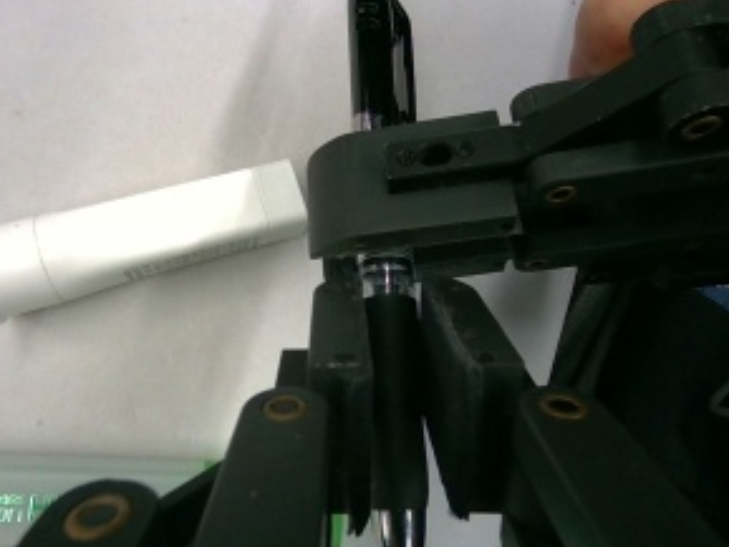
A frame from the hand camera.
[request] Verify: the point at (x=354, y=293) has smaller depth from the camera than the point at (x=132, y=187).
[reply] Yep
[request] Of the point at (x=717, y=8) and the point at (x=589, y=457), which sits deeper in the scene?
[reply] The point at (x=717, y=8)
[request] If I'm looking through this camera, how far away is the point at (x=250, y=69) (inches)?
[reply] 7.1 inches
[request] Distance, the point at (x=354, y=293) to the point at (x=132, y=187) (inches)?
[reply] 4.1 inches
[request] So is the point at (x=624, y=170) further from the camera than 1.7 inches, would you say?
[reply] Yep
